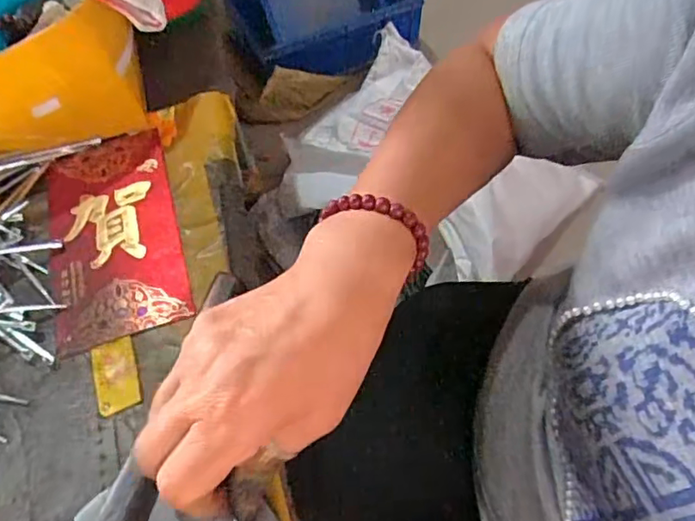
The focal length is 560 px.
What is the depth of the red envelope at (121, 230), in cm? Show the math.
Opposite edges: (89, 149), (127, 336)
True size ≈ 13.1 cm
Apparent size = √((127 - 89)² + (336 - 149)²) = 191 px
Distance from the camera = focal length × true size / apparent size = 560 × 13.1 / 191 = 38.4 cm
